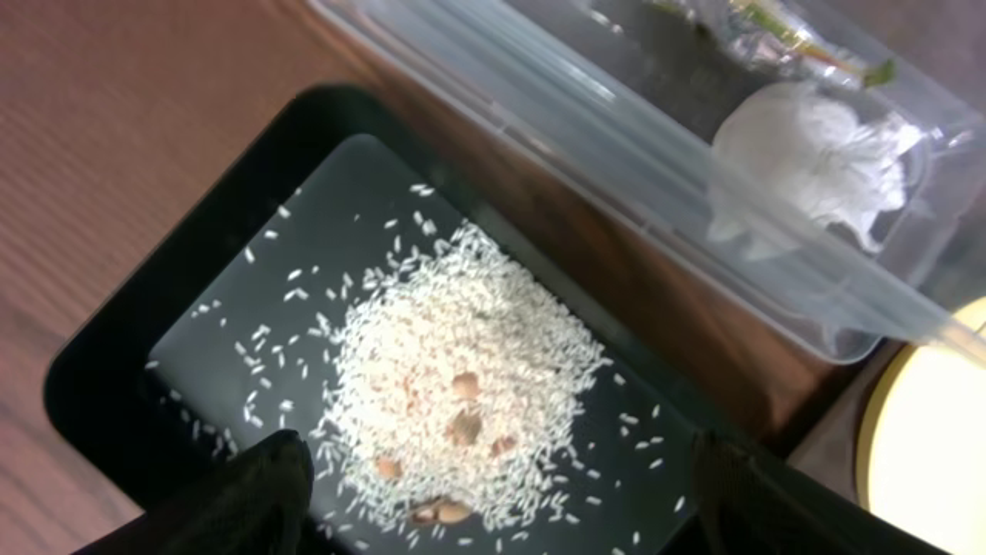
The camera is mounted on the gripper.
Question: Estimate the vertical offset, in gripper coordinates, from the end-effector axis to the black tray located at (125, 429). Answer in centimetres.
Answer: Move 8.7 centimetres down.

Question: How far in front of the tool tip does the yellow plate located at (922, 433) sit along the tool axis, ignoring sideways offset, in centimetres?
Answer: 11.1 centimetres along the approach axis.

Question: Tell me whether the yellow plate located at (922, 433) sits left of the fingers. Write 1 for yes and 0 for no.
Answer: 0

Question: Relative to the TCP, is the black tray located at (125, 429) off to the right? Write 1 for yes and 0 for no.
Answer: 0

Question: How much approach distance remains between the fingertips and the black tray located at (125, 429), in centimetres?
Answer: About 9.9 centimetres along the axis.

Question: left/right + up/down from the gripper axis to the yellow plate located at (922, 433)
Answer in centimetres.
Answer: It's 20.5 centimetres right and 9.9 centimetres down.

